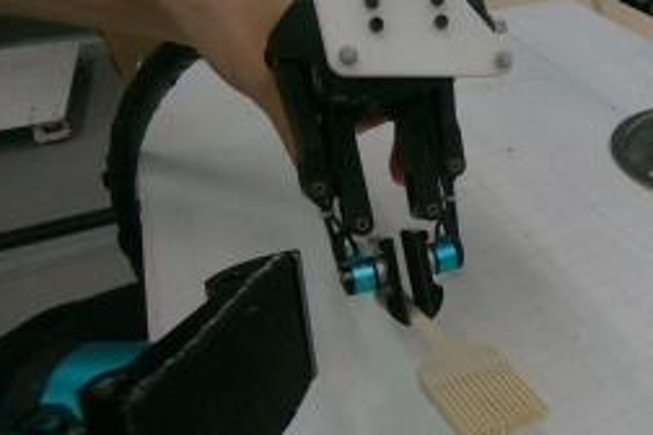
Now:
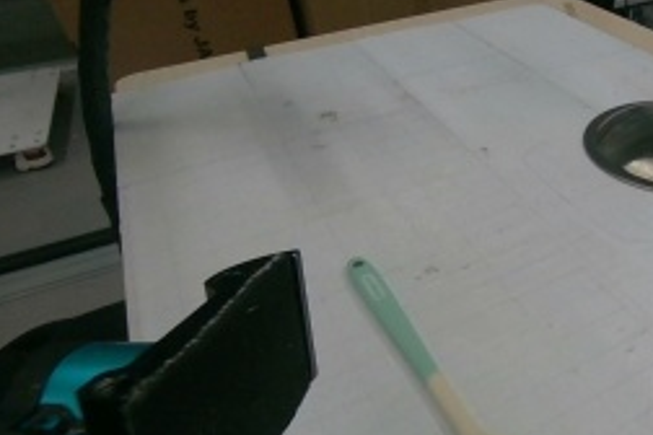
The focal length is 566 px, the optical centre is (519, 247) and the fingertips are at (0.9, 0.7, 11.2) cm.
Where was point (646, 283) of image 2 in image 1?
out of view
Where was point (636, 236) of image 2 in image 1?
out of view
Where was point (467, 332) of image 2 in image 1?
[490, 341]
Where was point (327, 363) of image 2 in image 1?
[345, 366]
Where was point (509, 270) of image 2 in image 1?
[533, 278]
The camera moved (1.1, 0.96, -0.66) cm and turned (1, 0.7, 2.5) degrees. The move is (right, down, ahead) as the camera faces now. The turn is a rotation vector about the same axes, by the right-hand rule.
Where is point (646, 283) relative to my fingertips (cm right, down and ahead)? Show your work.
Same point in image 1: out of view, so can't triangulate
Depth ≈ 32.5 cm
Right of the camera = (x - centre x) · depth / focal length = (646 - 519) · 32.5 / 566 = 7.3 cm
Down from the camera = (y - centre y) · depth / focal length = (283 - 247) · 32.5 / 566 = 2.1 cm
From the fingertips = (right, down, depth) - fingertips = (7.3, 2.1, 32.5) - (0.9, 0.7, 11.2) = (6.4, 1.4, 21.3) cm
Would closing now pinch that exact spot? no
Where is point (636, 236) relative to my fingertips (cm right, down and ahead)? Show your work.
Same point in image 1: out of view, so can't triangulate
Depth ≈ 36.0 cm
Right of the camera = (x - centre x) · depth / focal length = (636 - 519) · 36.0 / 566 = 7.4 cm
Down from the camera = (y - centre y) · depth / focal length = (236 - 247) · 36.0 / 566 = -0.7 cm
From the fingertips = (right, down, depth) - fingertips = (7.4, -0.7, 36.0) - (0.9, 0.7, 11.2) = (6.5, -1.4, 24.8) cm
Would closing now pinch that exact spot? no
